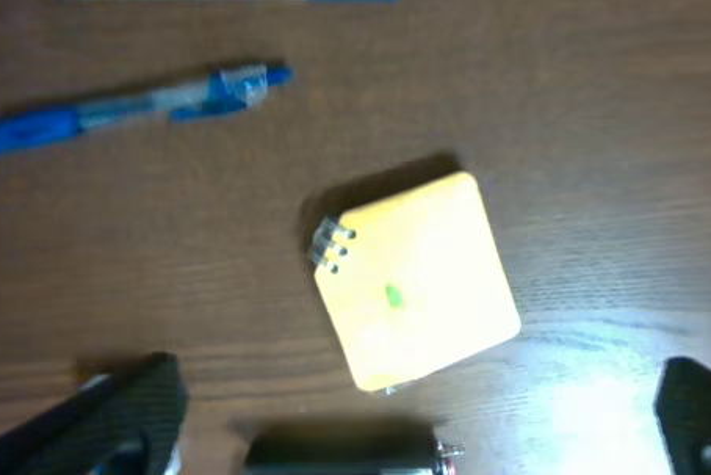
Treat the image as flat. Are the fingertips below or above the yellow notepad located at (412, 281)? The fingertips appear below the yellow notepad located at (412, 281) in the image.
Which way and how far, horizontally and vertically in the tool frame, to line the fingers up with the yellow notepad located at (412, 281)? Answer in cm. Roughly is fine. Left: 1 centimeter; down: 6 centimeters.
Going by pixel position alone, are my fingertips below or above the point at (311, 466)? In the picture, the fingertips are above the point at (311, 466).
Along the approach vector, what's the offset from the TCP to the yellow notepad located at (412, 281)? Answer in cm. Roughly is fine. 12 centimeters.
